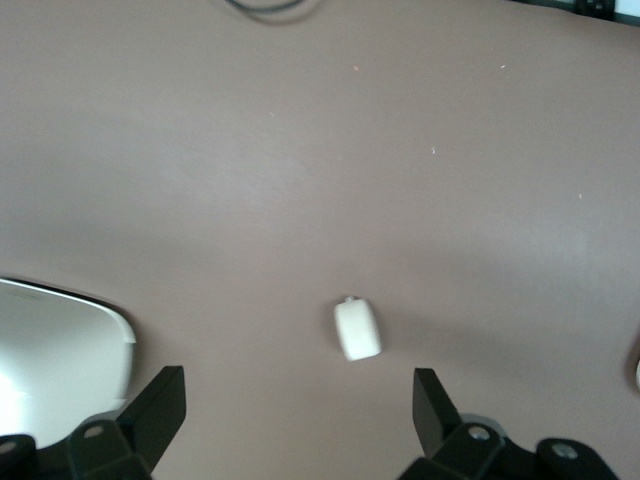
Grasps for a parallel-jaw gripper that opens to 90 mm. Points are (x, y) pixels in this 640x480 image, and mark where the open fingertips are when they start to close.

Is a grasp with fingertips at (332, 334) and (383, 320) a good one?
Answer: Yes

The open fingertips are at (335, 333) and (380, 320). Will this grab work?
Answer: Yes

